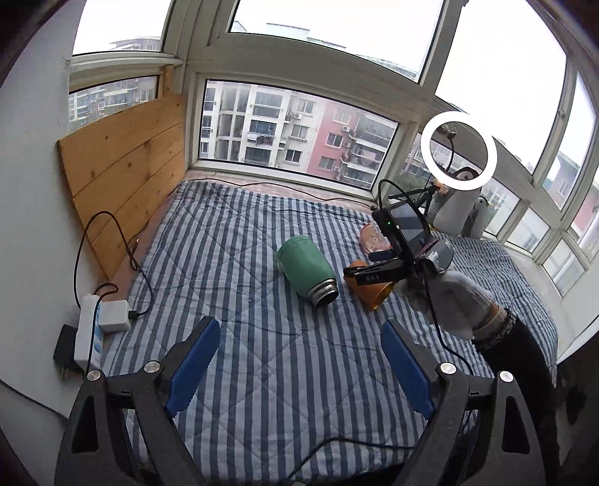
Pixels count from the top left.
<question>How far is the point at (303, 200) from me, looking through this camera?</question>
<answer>That's 65.8 cm.</answer>
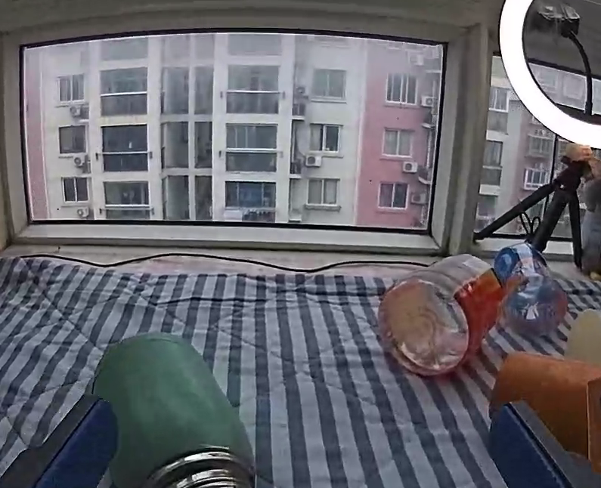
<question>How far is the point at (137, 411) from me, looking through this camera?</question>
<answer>That's 20.7 cm.</answer>
